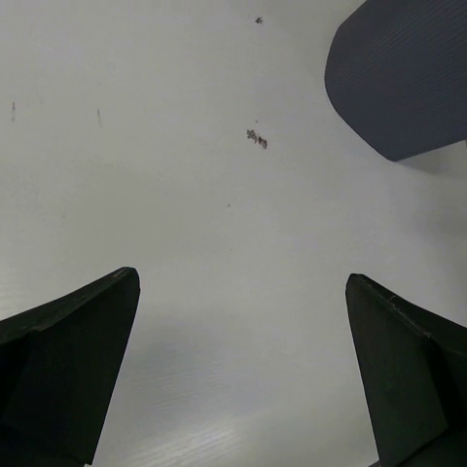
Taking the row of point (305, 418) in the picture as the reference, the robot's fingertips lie above it.
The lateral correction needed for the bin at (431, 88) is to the right.
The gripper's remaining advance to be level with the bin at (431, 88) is 33.9 cm.
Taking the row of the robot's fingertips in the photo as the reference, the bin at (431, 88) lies above it.
